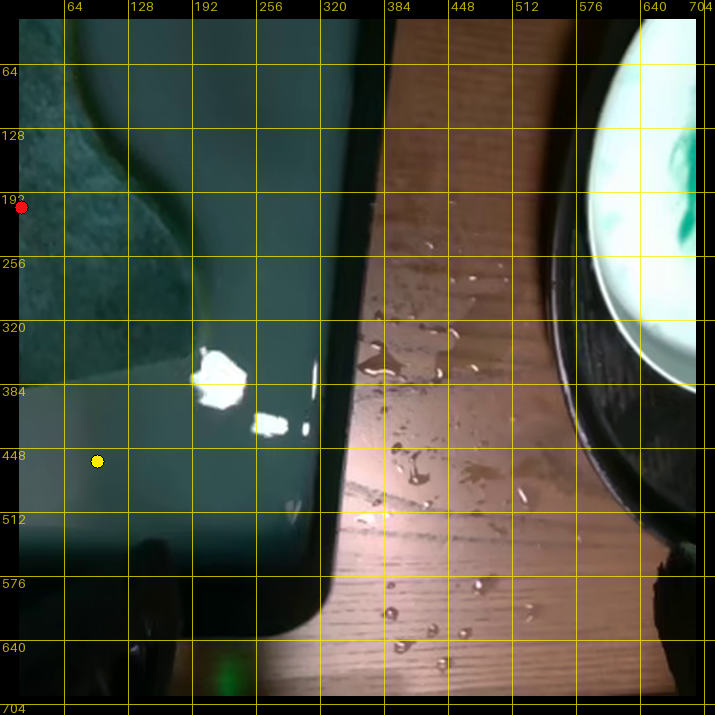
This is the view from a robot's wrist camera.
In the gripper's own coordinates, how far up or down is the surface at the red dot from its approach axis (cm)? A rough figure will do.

up 3 centimeters

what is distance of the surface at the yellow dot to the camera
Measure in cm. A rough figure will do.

about 23 centimeters

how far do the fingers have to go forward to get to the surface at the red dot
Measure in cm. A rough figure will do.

about 11 centimeters

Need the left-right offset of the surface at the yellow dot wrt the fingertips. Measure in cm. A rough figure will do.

left 12 centimeters

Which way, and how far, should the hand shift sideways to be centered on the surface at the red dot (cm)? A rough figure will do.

left 12 centimeters

